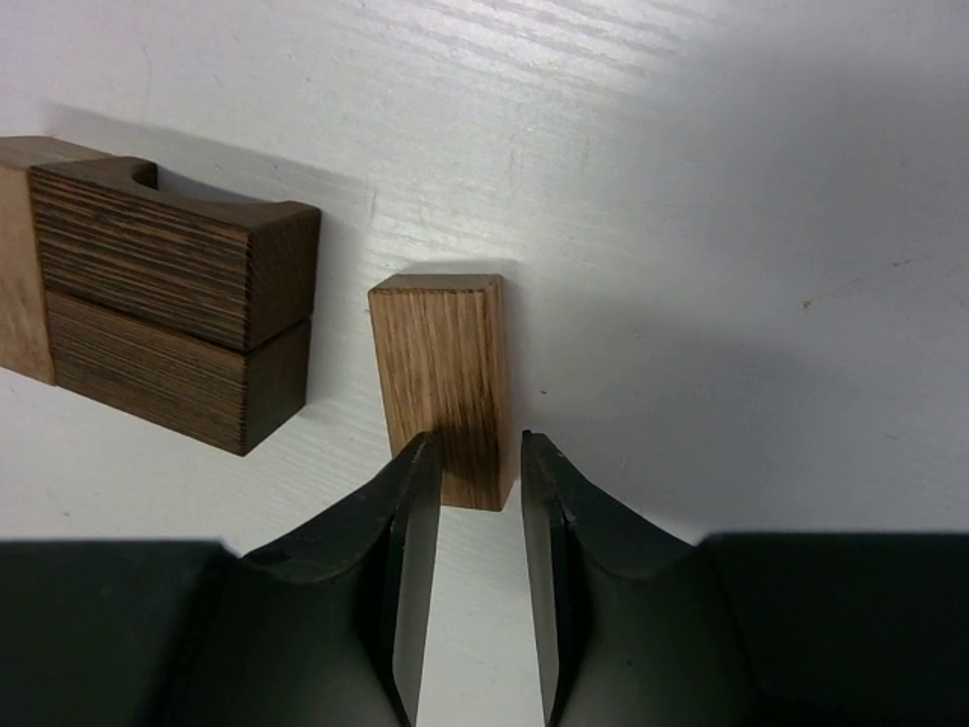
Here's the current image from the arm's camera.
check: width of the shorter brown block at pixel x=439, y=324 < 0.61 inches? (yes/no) no
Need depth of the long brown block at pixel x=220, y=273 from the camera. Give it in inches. 5.2 inches
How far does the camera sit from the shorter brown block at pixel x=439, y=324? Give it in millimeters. 135 millimeters
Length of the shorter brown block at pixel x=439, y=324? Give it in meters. 0.058 meters
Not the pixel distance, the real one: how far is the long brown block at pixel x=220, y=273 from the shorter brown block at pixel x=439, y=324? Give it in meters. 0.050 meters
